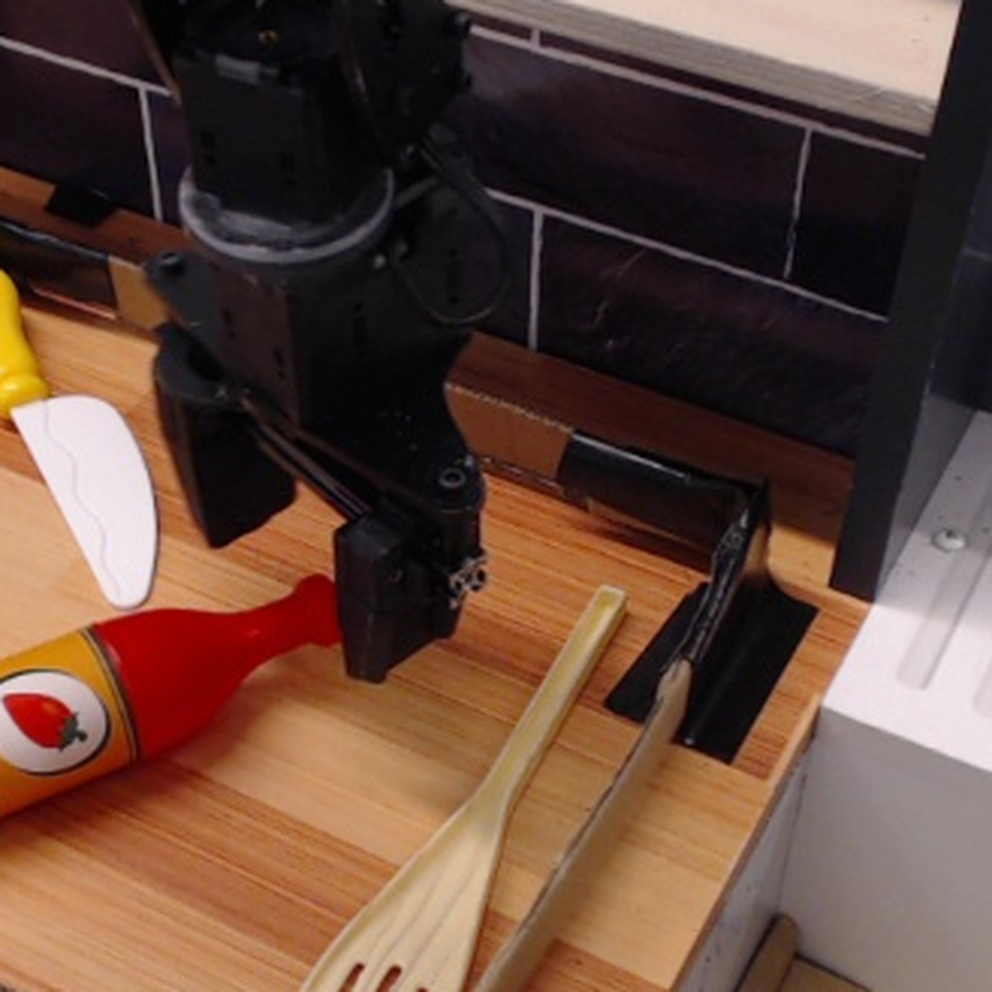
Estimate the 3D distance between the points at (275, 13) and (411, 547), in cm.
10.6
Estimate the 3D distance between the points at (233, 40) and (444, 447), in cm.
8.9
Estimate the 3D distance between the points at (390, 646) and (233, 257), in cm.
9.6
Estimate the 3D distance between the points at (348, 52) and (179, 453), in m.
0.134
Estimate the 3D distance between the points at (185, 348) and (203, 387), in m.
0.010
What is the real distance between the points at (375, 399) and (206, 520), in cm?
7.3
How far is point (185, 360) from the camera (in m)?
0.399
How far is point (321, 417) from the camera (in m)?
0.364
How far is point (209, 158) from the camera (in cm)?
32.8
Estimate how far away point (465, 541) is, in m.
0.362
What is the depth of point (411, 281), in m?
0.359
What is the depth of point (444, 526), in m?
0.357
